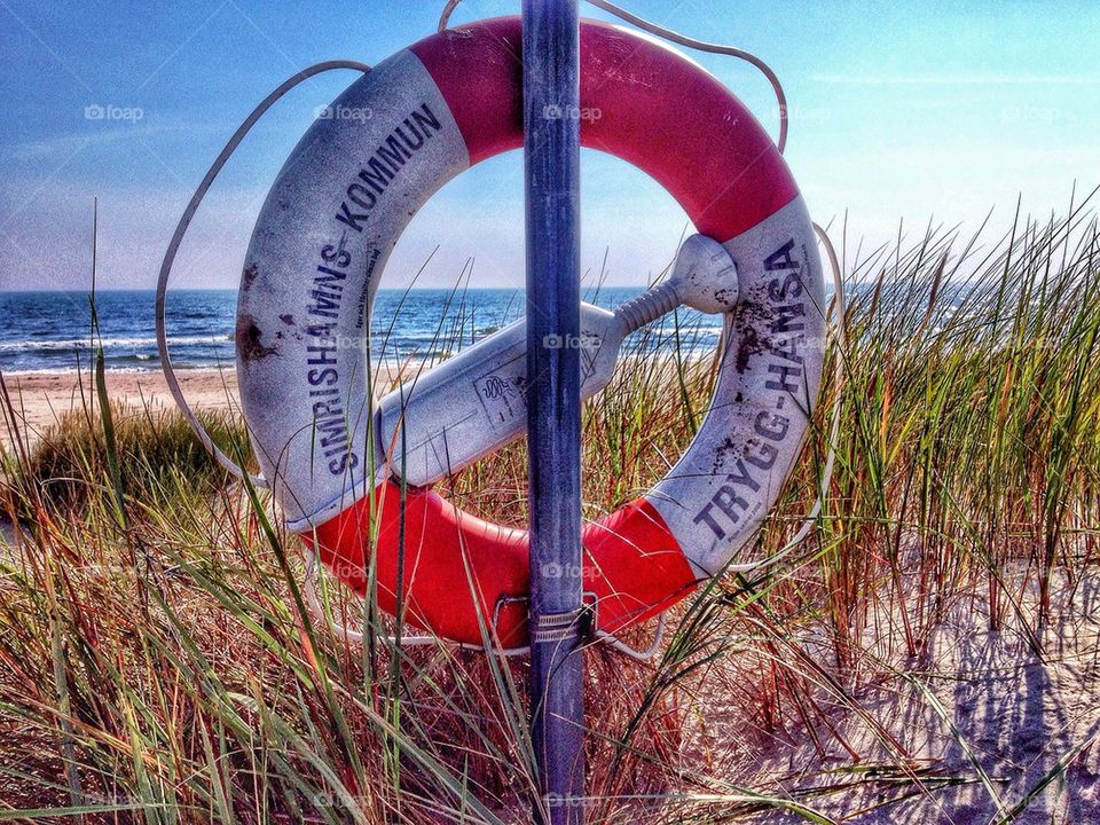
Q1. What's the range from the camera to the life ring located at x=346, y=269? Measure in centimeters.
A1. It's 127 centimeters away.

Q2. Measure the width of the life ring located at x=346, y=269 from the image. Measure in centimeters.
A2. Approximately 73 centimeters.

